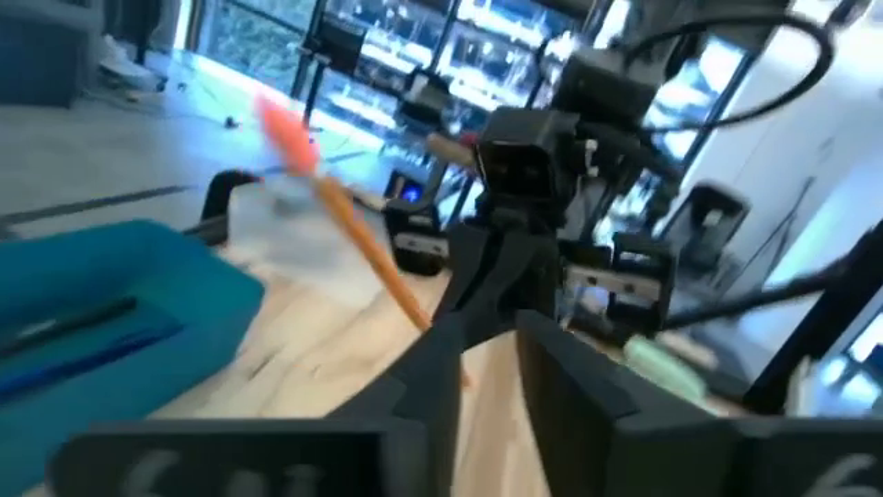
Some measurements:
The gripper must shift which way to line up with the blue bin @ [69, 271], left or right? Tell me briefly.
Looks like left.
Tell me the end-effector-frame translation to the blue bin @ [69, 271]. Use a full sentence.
Go 0.281 m to the left, 0.065 m down and 0.196 m forward.
